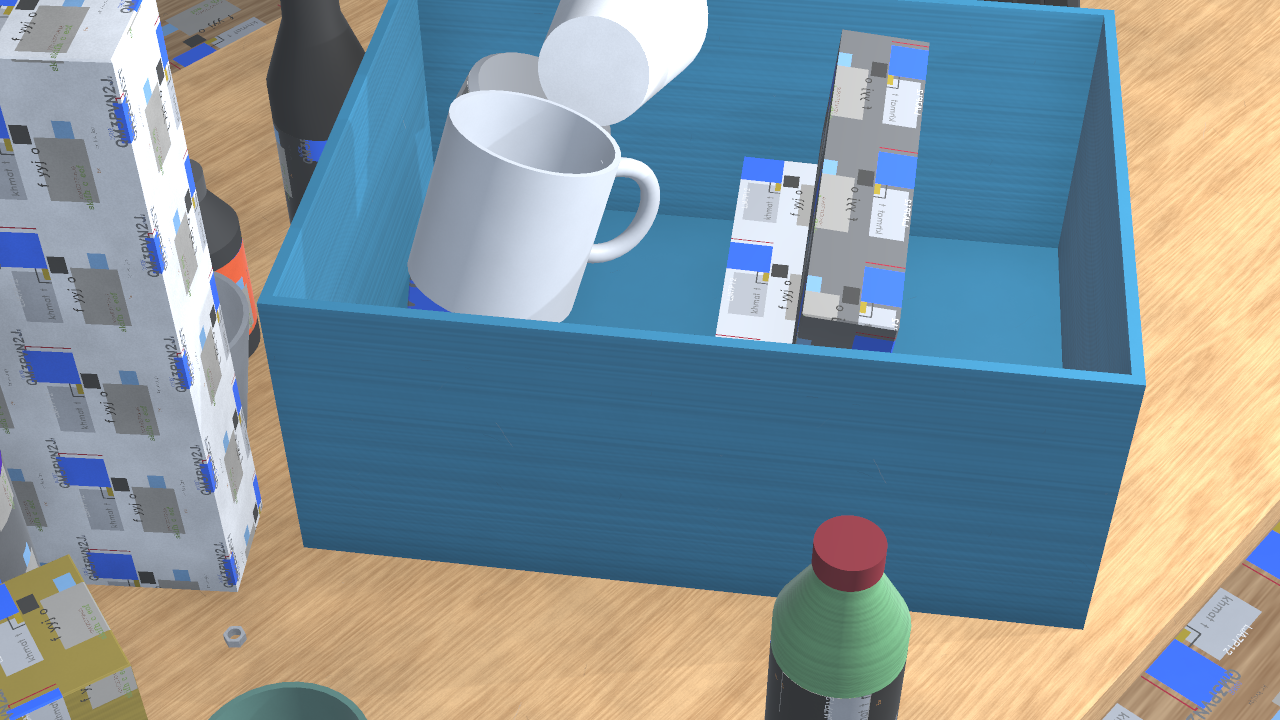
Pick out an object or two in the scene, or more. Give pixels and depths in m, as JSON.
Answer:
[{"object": "nut", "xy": [233, 632], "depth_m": 0.923}, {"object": "mug", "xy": [518, 212], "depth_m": 0.875}]

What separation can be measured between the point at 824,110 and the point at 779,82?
0.032 metres

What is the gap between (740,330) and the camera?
0.967 metres

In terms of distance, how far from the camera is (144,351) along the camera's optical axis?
830 mm

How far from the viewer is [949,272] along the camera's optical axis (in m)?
1.119

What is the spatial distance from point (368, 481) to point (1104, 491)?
1.168ft

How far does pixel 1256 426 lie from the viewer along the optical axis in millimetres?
1028

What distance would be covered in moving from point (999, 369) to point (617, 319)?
12.75 inches

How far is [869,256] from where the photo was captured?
874mm

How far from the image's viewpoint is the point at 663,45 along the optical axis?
0.969m

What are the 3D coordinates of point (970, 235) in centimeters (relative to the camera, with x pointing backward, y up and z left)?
(-113.8, 7.6, -20.3)

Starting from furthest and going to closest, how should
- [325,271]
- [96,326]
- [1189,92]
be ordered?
[1189,92] > [325,271] > [96,326]

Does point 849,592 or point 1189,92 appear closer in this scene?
point 849,592

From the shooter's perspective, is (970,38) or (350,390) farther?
(970,38)

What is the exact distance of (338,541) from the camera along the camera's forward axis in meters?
0.959

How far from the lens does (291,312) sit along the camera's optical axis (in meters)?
0.850

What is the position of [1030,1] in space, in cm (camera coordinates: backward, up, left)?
(-131.1, 25.3, -27.6)

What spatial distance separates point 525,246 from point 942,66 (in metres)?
0.307
